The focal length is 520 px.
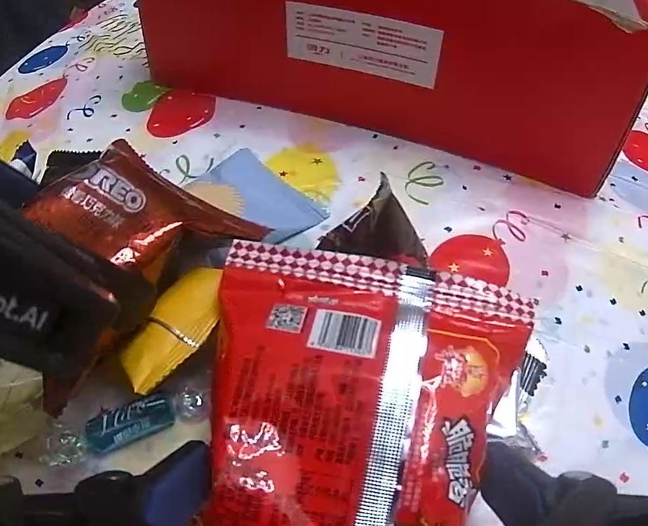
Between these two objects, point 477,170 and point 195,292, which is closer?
point 195,292

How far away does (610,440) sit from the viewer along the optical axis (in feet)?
0.57

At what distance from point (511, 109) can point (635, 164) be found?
0.11 metres

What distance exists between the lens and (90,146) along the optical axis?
0.28 metres

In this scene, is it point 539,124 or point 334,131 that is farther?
point 334,131

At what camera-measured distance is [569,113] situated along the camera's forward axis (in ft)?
0.75

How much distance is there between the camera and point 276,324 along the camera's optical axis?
5.69 inches

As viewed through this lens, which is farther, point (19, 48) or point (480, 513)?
point (19, 48)

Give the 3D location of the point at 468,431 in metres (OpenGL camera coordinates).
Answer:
(0.038, -0.043, -0.128)

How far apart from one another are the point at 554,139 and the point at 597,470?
0.530 ft

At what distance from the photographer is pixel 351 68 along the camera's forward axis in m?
0.26

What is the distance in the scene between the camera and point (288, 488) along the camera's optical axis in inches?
4.81

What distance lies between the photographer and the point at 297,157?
0.894ft

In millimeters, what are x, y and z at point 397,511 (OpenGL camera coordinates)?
(18, -61, -118)

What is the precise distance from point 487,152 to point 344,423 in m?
0.19

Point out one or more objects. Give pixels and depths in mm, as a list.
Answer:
- red snack bag (359, 432): 127 mm

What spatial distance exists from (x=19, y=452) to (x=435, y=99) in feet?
0.81

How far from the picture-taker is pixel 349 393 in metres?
0.13
